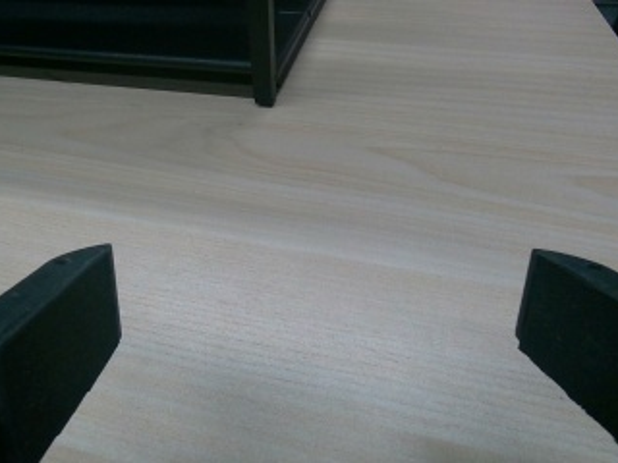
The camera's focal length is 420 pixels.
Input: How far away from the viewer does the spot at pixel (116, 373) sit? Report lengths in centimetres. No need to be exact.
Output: The camera is 17 cm from the spot at pixel (116, 373).
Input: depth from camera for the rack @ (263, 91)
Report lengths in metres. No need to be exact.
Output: Roughly 0.31 m from the viewpoint.
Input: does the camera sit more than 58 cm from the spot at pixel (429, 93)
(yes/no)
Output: No.
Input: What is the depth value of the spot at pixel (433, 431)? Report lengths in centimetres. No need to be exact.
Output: 16 cm.
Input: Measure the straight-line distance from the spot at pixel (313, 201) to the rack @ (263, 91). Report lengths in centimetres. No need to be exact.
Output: About 11 cm, straight-line.
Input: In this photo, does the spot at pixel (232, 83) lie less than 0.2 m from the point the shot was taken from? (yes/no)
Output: No.
